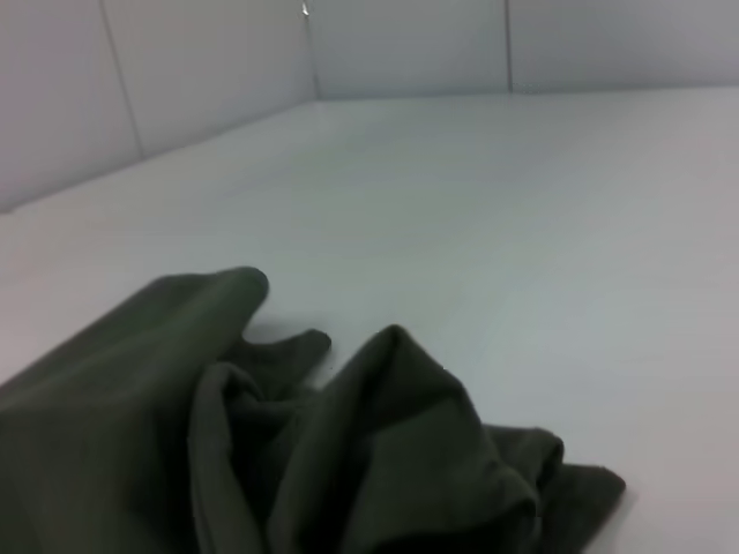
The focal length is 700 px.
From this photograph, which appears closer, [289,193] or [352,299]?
[352,299]

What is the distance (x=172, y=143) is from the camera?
106.0 centimetres

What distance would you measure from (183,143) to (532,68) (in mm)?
532

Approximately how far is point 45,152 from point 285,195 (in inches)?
14.95

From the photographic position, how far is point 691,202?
542 millimetres

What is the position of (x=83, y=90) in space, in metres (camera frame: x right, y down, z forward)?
(-0.387, -0.251, 0.936)

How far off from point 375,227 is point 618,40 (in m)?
0.534

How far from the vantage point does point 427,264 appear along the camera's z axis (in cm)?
50.4

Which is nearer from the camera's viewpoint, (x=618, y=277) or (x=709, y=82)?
(x=618, y=277)

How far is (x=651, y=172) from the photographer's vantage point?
622mm

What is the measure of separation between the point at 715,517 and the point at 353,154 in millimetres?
677

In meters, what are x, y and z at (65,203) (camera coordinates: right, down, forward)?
(-0.370, -0.091, 0.842)

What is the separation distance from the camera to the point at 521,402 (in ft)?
1.080

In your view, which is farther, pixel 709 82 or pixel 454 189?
pixel 709 82

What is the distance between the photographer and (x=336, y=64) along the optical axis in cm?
122.5

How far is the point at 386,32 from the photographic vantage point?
113.7cm

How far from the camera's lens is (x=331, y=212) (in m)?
0.655

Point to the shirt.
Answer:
(289, 461)
